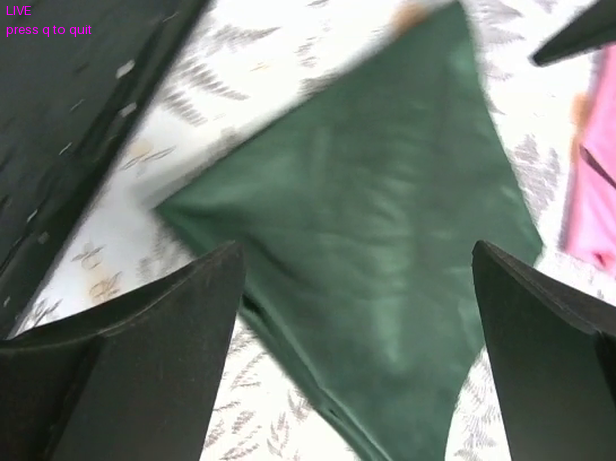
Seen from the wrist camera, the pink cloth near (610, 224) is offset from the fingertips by 0.267 m right.
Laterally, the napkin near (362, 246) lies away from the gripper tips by 0.001 m right.
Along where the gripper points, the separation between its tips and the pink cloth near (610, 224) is 0.199 m.
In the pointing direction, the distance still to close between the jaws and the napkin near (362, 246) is 0.072 m.
